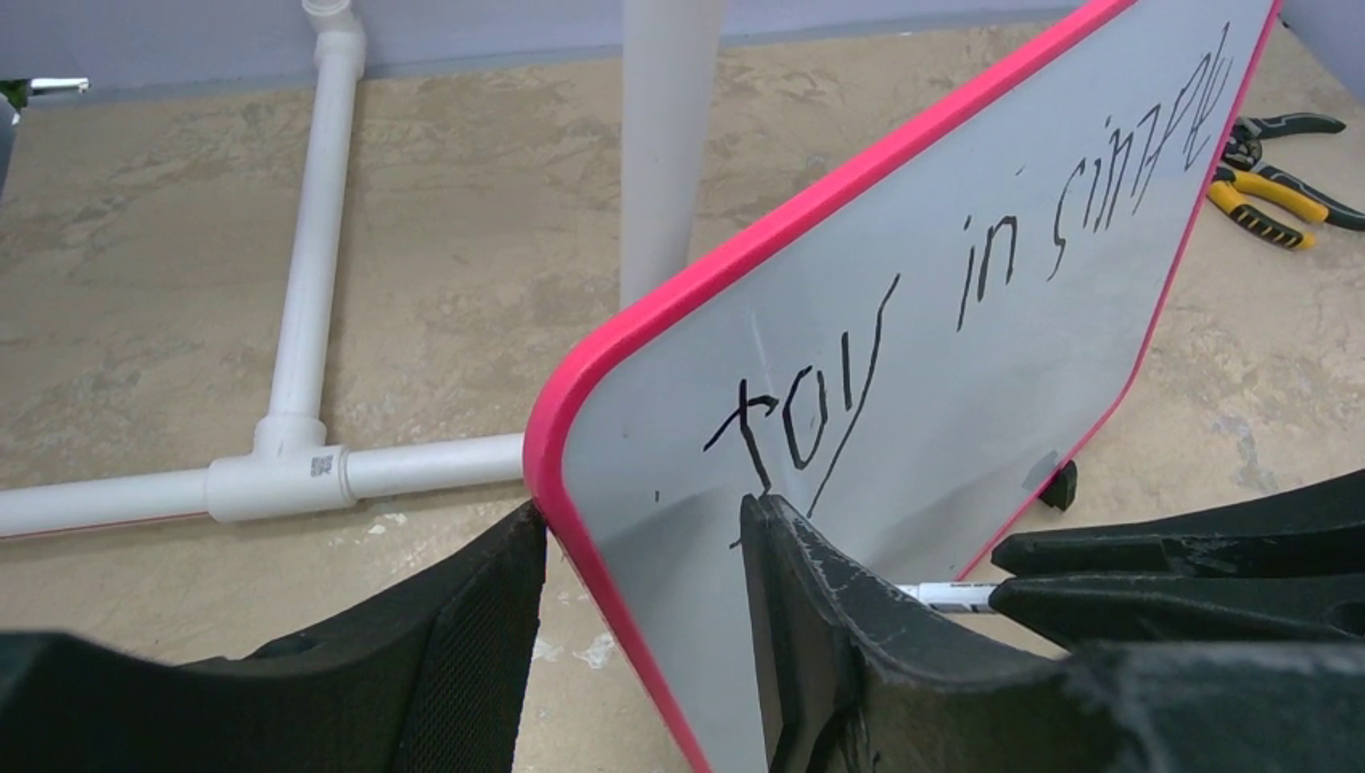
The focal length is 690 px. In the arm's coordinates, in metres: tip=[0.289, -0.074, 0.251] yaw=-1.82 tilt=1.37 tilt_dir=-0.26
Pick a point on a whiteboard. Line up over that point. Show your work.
Whiteboard: at (879, 363)
Where the gripper would land: (655, 506)
Error right in the image ≈ 0.059 m
Error up in the image ≈ 0.046 m
Image right, in the arm's axes = (cos(yaw), sin(yaw)) = (cos(-1.82), sin(-1.82)) = (-0.247, -0.969)
Image up, in the arm's axes = (-sin(yaw), cos(yaw)) = (0.969, -0.247)
Move = error right × image right + error up × image up = 0.059 × (-0.247, -0.969) + 0.046 × (0.969, -0.247) = (0.030, -0.069) m
New position = tip + move = (0.289, -0.074) + (0.030, -0.069) = (0.319, -0.143) m
Distance to move = √(0.030² + (-0.069)²) = 0.075 m
Already lined up (within 0.02 m)? 0.075 ≥ 0.02, so no
